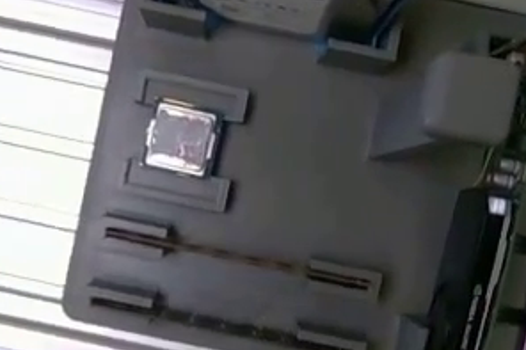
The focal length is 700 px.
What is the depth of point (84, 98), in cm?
37.8
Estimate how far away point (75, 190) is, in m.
0.378
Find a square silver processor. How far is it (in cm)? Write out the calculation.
Position in the image: (180, 132)
Edges: (148, 131), (216, 146)
Span in the image = sqrt((216 - 148)**2 + (146 - 131)**2) = 70 px
Actual span ~ 3.5 cm
Depth = focal length * actual span / span in the image = 700 * 3.5 / 70 = 35.0 cm
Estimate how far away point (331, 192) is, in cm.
37.1
